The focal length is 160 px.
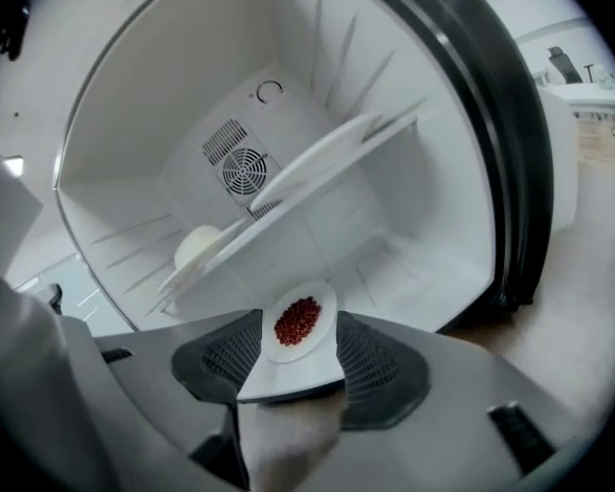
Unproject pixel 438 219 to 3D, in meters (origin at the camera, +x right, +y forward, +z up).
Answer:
(0.157, 0.158, 0.030)

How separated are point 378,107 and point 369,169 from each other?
0.119m

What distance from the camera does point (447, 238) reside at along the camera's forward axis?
0.158 metres

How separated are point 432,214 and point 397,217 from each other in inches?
3.61

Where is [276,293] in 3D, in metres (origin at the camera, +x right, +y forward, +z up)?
(-0.071, 0.349, -0.109)

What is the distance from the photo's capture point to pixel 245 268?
12.87 inches

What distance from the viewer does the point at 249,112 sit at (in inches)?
8.71

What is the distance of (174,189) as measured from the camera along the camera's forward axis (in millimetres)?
262

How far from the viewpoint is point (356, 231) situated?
0.302 meters

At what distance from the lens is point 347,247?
31.3cm

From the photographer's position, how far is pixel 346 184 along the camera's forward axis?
27.1 cm

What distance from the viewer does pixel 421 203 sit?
17.1cm

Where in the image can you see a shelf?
(324, 177)

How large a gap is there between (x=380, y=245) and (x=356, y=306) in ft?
0.410

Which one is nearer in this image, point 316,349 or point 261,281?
point 316,349

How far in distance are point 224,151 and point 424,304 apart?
385mm

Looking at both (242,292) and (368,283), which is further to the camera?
(242,292)
